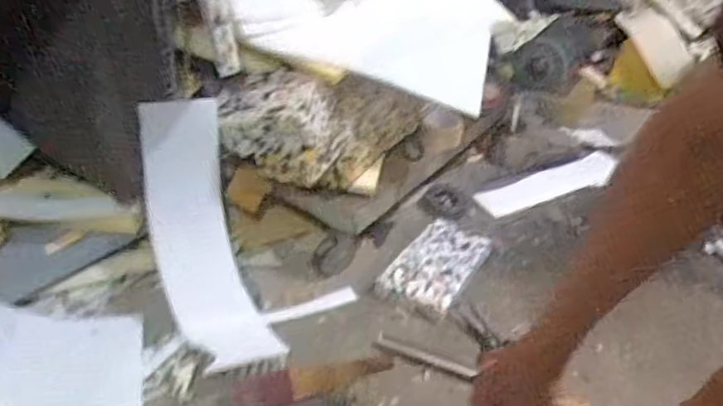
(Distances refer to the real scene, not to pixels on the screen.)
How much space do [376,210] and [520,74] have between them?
0.83 meters

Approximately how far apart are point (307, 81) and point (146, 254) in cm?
48.1

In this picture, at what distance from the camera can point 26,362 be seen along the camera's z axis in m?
0.99

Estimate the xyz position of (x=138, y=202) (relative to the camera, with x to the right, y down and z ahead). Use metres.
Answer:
(-0.453, -0.001, 1.195)

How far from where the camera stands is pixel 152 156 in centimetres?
106.4

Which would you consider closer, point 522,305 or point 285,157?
point 285,157

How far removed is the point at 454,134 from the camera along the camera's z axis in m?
1.40

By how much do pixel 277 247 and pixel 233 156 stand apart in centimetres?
24.6

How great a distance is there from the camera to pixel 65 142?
1176 mm

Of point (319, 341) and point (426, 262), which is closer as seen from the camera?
point (319, 341)

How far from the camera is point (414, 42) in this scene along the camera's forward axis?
1.52 m

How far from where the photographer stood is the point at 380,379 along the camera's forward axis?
1034 mm

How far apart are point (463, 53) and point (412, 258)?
682mm

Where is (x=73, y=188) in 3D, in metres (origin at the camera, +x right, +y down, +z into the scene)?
(-0.570, -0.029, 1.167)

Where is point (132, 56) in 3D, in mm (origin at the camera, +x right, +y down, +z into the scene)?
(-412, -263, 1060)

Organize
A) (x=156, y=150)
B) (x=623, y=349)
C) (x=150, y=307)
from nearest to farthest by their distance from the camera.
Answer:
1. (x=156, y=150)
2. (x=150, y=307)
3. (x=623, y=349)

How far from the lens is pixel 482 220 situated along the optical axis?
1454 mm

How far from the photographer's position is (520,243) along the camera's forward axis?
4.704ft

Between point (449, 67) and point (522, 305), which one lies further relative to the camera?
point (449, 67)

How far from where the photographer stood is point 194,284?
3.604 feet

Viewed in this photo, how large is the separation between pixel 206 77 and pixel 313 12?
0.812ft

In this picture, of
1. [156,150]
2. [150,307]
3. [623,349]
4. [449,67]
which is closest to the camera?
[156,150]

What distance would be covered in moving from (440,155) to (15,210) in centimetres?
89.2
